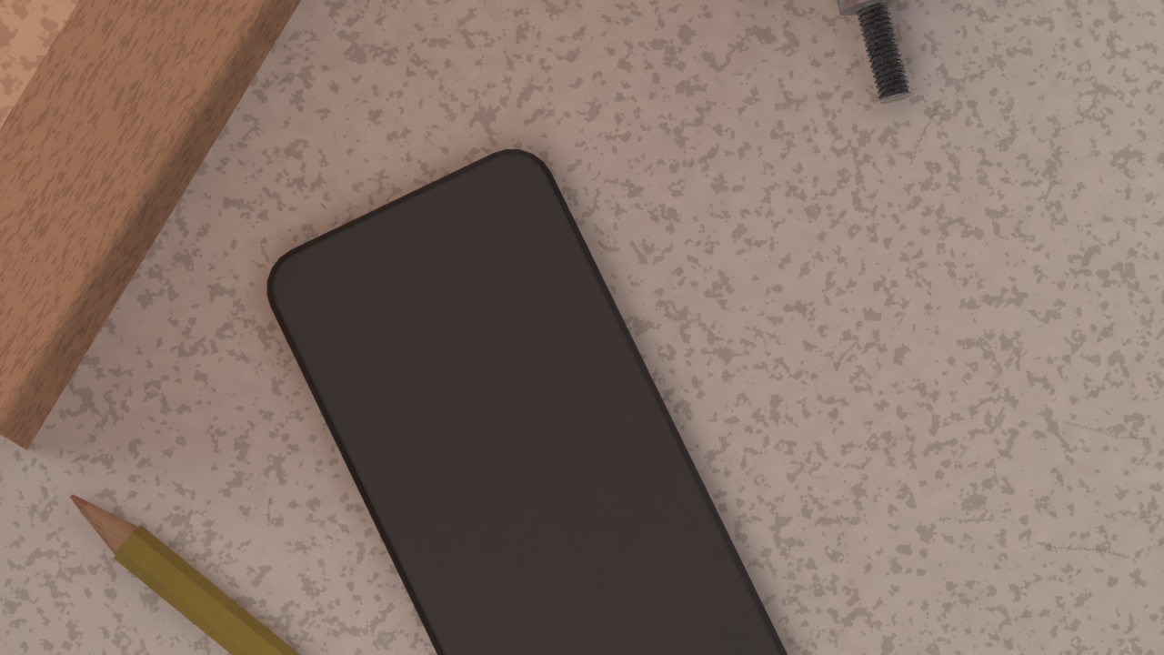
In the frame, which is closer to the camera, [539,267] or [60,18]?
[60,18]

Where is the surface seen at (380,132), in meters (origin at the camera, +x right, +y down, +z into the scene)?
(-0.047, -0.046, 0.975)

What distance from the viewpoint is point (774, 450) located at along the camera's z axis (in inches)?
38.06

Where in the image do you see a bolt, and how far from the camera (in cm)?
(880, 46), 96.8 cm

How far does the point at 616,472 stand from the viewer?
95.8cm

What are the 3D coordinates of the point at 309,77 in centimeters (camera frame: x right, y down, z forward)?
(-6.4, -5.9, 97.7)

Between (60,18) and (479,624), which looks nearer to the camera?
(60,18)

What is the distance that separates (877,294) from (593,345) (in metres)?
0.068

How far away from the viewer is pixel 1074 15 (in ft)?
3.215

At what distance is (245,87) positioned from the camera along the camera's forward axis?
973mm

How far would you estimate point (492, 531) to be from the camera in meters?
0.956

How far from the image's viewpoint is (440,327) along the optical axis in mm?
962

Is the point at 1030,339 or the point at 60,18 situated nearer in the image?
the point at 60,18

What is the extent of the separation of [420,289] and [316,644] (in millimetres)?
86

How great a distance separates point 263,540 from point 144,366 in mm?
50

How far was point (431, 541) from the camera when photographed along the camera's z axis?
956mm

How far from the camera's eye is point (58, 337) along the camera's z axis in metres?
0.924

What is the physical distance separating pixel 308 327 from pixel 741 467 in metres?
0.106
